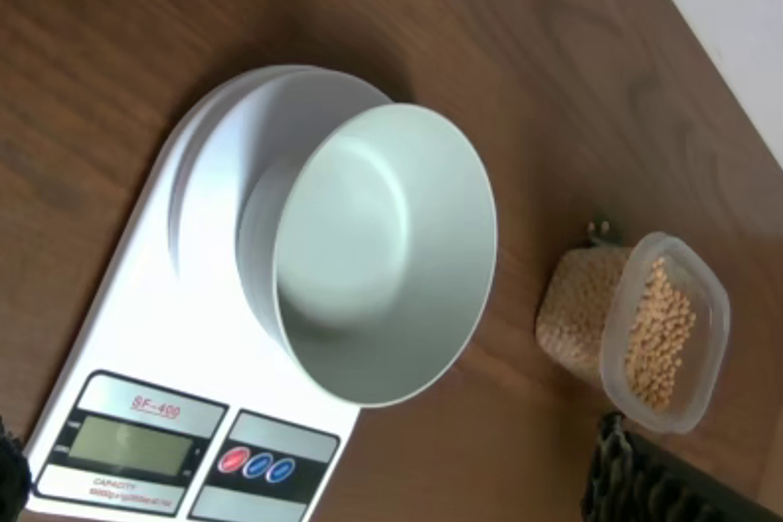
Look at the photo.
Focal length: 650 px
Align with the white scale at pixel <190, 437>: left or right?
It's left for the white scale at pixel <190, 437>.

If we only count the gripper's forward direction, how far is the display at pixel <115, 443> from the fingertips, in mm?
127 mm along the approach axis.

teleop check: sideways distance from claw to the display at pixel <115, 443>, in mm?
Something like 79 mm to the left.

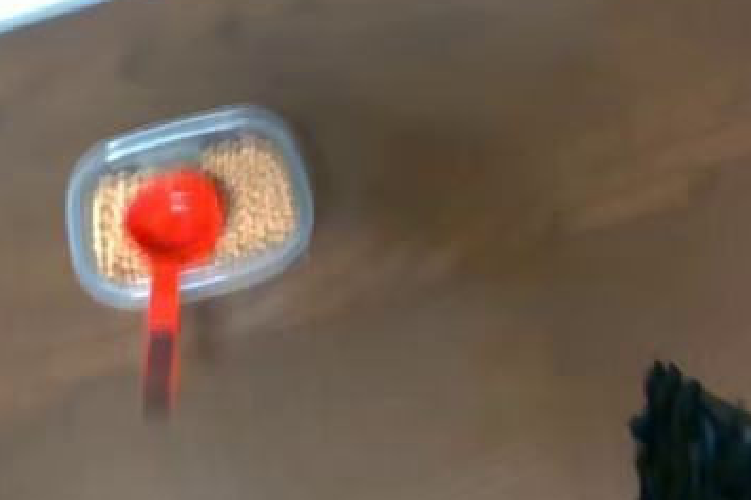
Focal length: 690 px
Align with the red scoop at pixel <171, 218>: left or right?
It's left for the red scoop at pixel <171, 218>.

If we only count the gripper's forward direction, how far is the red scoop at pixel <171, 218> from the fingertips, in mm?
344 mm along the approach axis.

